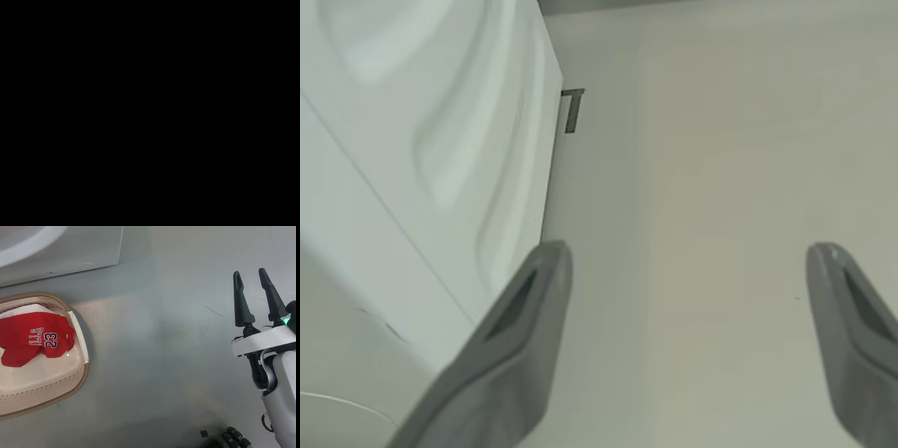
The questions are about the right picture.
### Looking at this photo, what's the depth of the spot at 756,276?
50.6 centimetres

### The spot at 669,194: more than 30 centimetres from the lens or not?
yep

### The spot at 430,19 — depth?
40.5 centimetres

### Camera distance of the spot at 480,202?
44.0 centimetres

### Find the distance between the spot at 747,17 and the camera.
79.6 centimetres

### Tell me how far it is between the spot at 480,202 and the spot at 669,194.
22.3 centimetres

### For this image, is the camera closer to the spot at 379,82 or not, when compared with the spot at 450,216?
yep

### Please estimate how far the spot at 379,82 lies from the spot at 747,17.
59.8 centimetres

